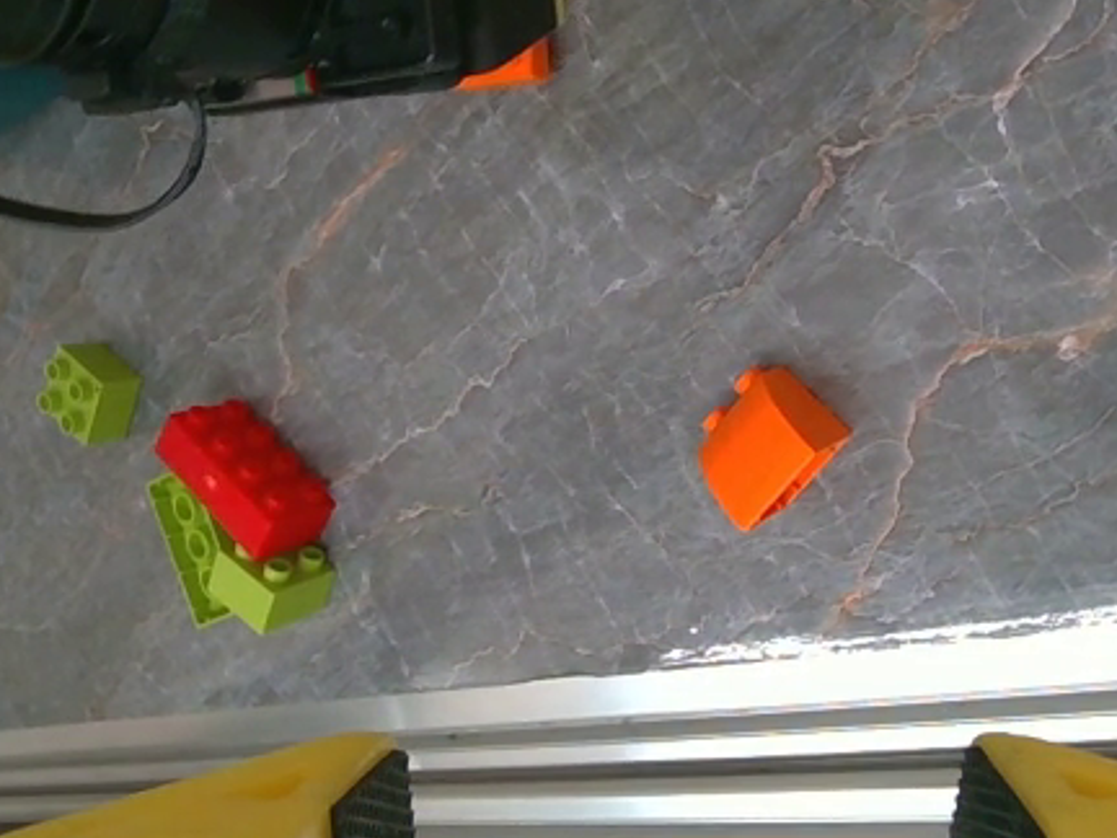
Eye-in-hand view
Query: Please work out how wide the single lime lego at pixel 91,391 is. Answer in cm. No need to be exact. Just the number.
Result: 4
